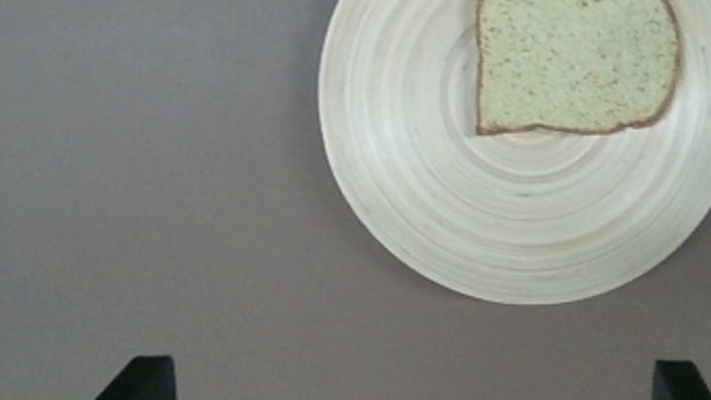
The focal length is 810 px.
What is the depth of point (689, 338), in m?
0.622
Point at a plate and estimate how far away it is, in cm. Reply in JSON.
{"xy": [530, 217], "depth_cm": 60.3}
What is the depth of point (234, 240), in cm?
62.8
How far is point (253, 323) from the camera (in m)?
0.630
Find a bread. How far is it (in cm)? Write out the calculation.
Location: (576, 53)
Opposite edges: (480, 55), (680, 55)
Apparent size = 680 - 480 = 200 px
Actual size ~ 14.2 cm
Distance = focal length * actual size / apparent size = 810 * 14.2 / 200 = 57.5 cm
